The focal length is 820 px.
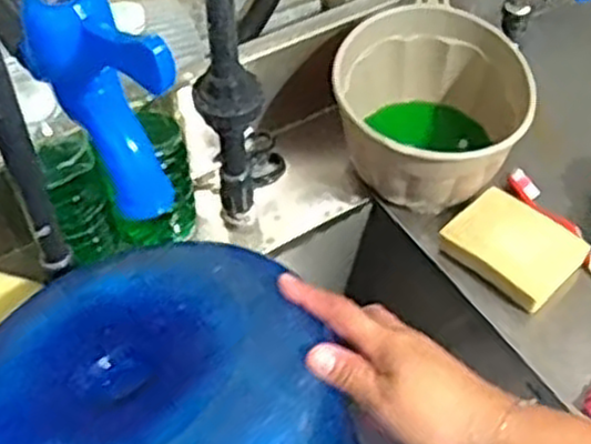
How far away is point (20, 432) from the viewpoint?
0.495m

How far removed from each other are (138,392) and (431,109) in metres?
0.417

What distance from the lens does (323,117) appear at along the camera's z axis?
0.801 m

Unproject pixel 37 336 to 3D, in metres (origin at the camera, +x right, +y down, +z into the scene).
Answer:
(-0.161, 0.071, 0.555)

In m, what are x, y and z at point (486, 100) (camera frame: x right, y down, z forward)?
(0.178, -0.113, 0.749)

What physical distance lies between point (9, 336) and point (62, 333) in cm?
3.5

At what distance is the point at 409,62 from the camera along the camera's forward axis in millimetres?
764

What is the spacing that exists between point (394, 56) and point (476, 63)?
0.078 m

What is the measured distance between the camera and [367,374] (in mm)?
480

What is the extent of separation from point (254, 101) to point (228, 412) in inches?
9.59

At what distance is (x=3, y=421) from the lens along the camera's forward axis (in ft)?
1.648

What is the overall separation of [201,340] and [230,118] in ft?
0.570

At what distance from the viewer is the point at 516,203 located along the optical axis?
2.279 ft

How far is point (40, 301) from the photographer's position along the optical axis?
584mm

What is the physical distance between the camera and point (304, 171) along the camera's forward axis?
2.611ft

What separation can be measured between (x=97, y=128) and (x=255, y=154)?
476mm

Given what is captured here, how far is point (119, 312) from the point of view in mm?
557

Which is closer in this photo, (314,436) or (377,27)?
(314,436)

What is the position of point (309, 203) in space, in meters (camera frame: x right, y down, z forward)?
(0.015, -0.018, 0.786)
